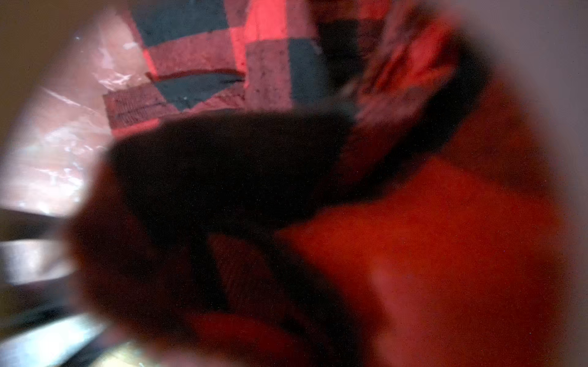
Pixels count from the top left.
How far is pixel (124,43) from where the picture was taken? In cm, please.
Somewhere near 11.5 cm.
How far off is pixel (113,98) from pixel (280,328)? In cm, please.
It comes to 15.0 cm.
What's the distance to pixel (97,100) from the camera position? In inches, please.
Around 5.1 in.
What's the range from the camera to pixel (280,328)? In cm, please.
Close to 6.6 cm.
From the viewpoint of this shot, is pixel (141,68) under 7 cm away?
no
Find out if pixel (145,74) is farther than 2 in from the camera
yes
